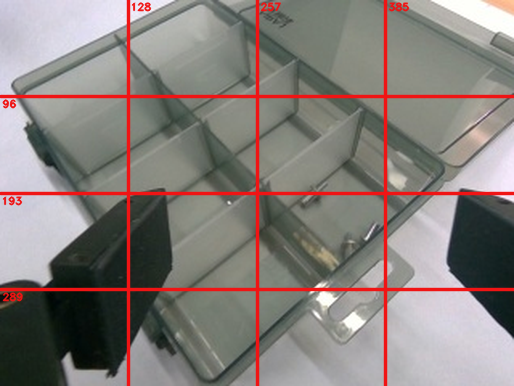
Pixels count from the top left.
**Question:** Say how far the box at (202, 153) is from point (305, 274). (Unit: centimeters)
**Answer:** ~8.3 cm

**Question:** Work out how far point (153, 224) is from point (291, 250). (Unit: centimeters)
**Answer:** ~10.0 cm

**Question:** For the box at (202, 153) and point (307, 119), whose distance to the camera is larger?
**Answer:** point (307, 119)

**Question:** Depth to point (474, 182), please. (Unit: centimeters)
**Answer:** ~18.7 cm

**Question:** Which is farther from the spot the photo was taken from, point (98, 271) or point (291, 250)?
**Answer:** point (291, 250)

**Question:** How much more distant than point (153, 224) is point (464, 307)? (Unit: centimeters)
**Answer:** ~6.9 cm

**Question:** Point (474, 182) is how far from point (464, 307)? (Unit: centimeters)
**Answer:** ~7.1 cm

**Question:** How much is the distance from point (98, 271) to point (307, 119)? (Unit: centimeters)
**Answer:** ~17.7 cm

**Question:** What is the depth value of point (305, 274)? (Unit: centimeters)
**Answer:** ~17.0 cm

